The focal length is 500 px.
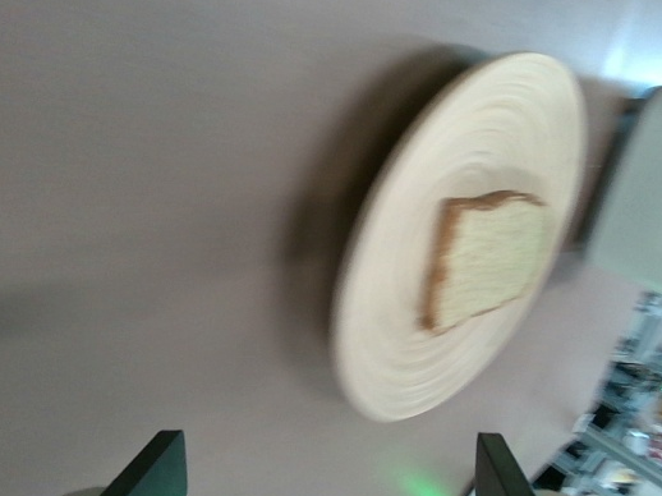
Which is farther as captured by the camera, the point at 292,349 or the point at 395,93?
the point at 292,349

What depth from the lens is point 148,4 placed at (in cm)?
19.7

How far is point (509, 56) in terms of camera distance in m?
0.313

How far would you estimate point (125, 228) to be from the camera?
0.224 meters

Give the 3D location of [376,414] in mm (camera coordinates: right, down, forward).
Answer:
(37, 134, 390)

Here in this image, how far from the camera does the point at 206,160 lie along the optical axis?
0.238 m

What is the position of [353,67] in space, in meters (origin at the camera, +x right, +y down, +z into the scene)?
(0.013, -0.099, 0.277)

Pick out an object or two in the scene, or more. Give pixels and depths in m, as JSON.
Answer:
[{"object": "plate", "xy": [395, 345], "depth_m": 0.386}]

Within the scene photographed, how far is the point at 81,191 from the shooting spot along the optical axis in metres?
0.205

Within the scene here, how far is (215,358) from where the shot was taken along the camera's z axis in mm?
289

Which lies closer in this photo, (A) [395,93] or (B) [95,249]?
(B) [95,249]

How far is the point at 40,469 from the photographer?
0.783ft

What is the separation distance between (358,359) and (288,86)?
187 millimetres

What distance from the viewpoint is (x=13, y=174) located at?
188 mm

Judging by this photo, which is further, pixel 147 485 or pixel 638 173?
pixel 638 173

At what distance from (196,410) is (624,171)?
575 mm

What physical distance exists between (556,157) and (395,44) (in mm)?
231

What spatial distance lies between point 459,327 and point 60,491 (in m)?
0.328
